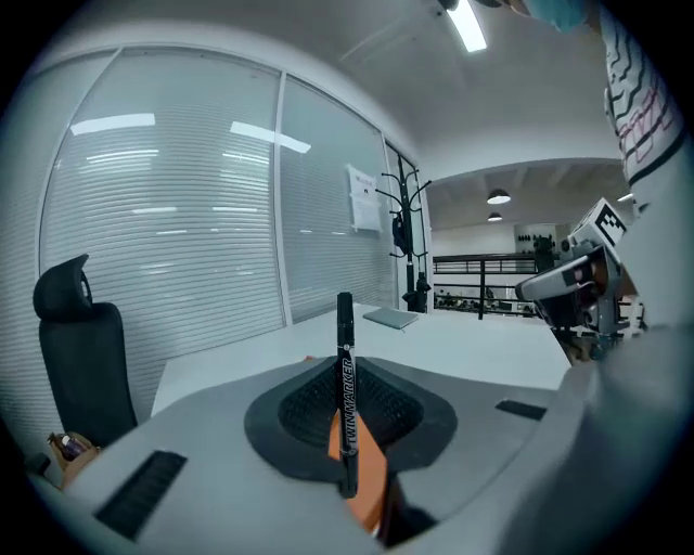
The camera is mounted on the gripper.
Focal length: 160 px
**Question:** How far off is the black marker from whoever took this picture? Use metres. If something is missing from the image, reply null.
**Answer:** approx. 0.095 m

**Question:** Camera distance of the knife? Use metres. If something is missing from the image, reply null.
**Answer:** null

**Question:** Which has the lower depth value, the spot at pixel [202, 204] or the spot at pixel [238, 176]?
**Answer:** the spot at pixel [202, 204]

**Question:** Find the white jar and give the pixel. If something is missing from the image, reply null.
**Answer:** null

**Question:** Looking at this photo, would you say the spot at pixel [425, 173] is nearer to the camera than the spot at pixel [321, 259]? (yes/no)
**Answer:** no

